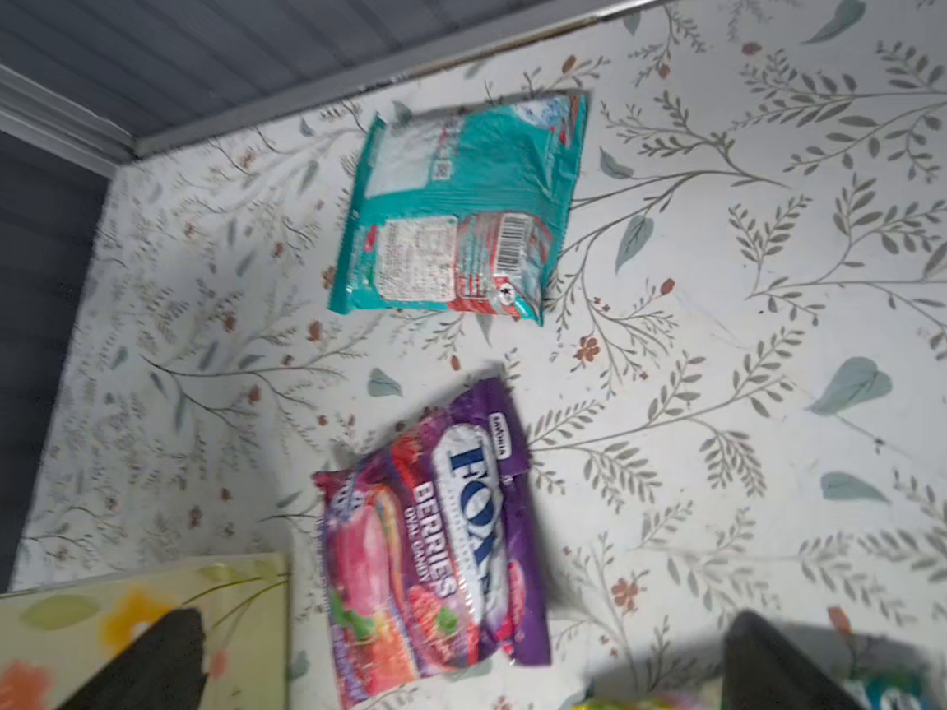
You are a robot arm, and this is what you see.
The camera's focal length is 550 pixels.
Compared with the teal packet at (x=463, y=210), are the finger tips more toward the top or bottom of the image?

bottom

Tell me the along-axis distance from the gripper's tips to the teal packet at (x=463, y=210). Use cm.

26.0

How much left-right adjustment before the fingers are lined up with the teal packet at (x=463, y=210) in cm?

0.5 to the right

